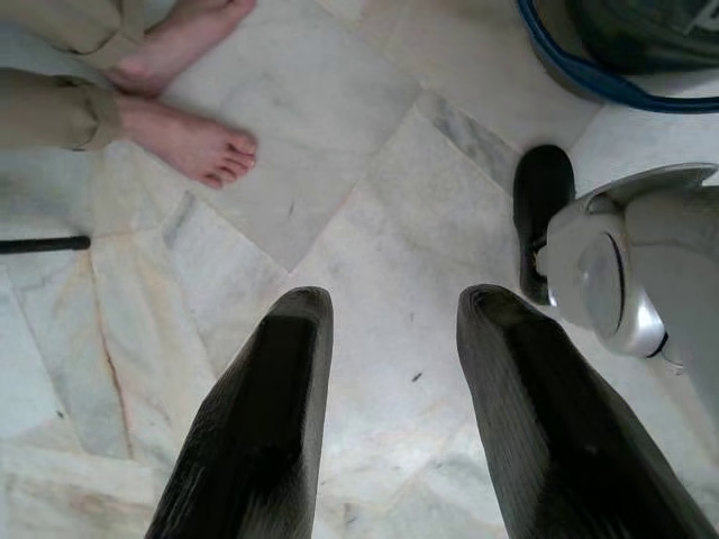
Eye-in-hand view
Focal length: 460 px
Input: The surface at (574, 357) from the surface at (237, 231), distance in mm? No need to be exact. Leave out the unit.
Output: 650
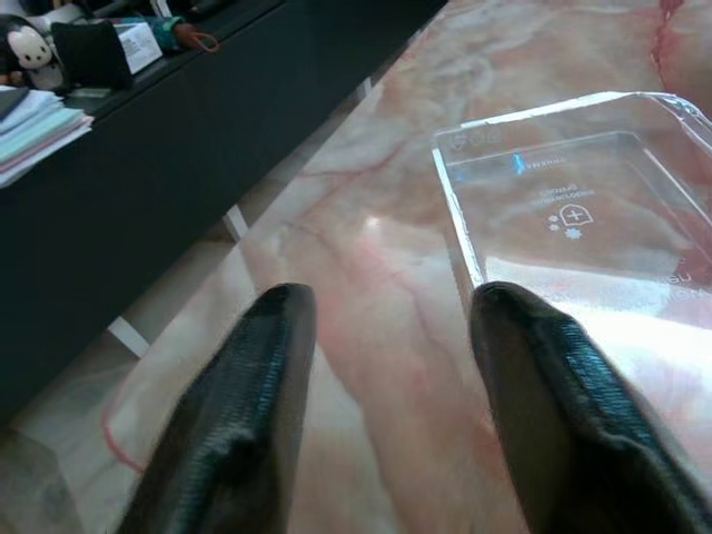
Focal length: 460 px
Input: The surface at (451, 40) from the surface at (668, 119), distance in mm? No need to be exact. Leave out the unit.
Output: 159
